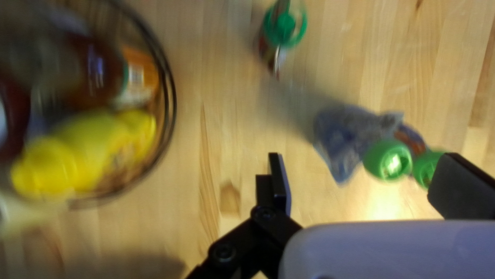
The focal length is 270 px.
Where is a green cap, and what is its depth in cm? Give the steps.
Pixel: (387, 160)
Edge pixels: (379, 141), (396, 179)
Span in pixels = sqrt((396 - 379)^2 + (179 - 141)^2) = 42 px
Actual span: about 3.2 cm
Depth = focal length * actual span / span in pixels = 270 * 3.2 / 42 = 20.6 cm
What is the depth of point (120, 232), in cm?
38.2
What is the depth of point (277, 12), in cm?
19.1
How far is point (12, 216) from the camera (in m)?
0.205
